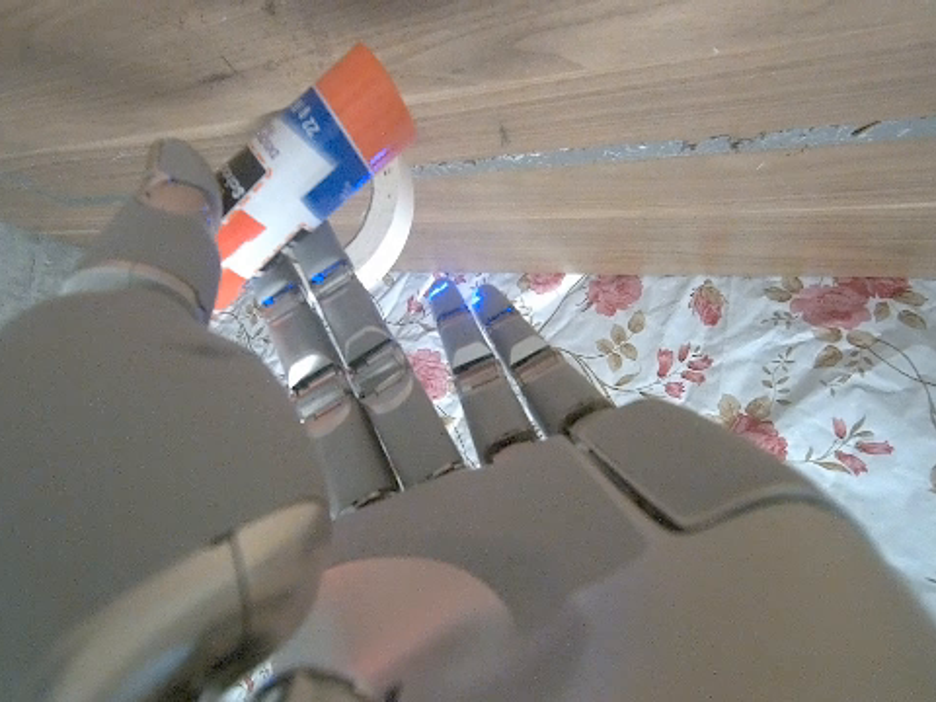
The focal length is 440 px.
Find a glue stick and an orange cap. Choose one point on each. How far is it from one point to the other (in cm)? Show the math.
Glue stick: at (326, 145), depth ≈ 11.4 cm
Orange cap: at (355, 86), depth ≈ 11.0 cm
Difference in the image plane ≈ 1.4 cm
Depth difference = 11.4 − 11.0 = 0.4 cm
Total distance = √(difference in the image plane² + depth difference²) = √(1.4² + 0.4²) = 1.5 cm
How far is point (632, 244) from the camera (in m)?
0.425
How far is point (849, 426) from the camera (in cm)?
40.8
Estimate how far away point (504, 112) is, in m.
0.259
